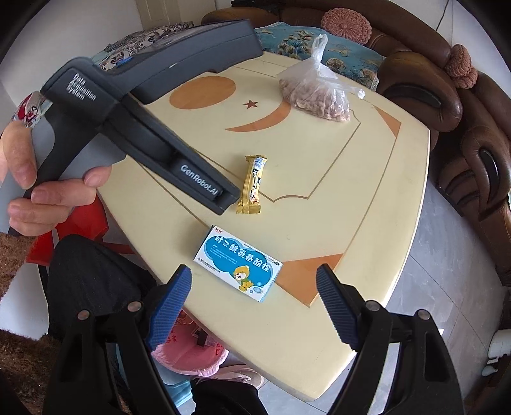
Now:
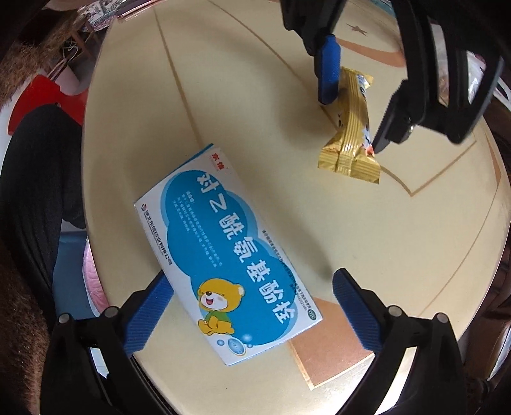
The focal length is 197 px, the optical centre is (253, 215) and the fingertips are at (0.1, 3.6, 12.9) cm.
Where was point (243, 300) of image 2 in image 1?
[250, 270]
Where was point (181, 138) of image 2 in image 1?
[195, 227]
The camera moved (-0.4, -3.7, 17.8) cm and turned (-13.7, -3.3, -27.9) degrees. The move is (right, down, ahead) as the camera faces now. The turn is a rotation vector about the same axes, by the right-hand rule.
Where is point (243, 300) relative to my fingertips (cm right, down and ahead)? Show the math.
Same point in image 1: (250, 270)
Lens distortion: small
With the camera's turn undone = (250, 270) rotated by (13.7, 3.3, 27.9) degrees = (247, 218)
Parallax in y = 218 - 300 = -82 px
Pixels from centre = 218 - 215 = 3 px
Depth = (focal length × move down - pixels from centre × move ahead) / parallax = (197 × (-3.7) - 3 × 17.8) / (-82) = (-728.9 - 53.4) / (-82) = -782.3 / (-82) = 9.5 cm
Right of the camera ≈ -0.5 cm
Down from the camera ≈ 4.5 cm
From the fingertips = (right, down, depth) - fingertips = (-0.5, 4.5, 9.5) - (0.1, 3.6, 12.9) = (-0.6, 0.9, -3.4) cm
Between the fingers? maybe
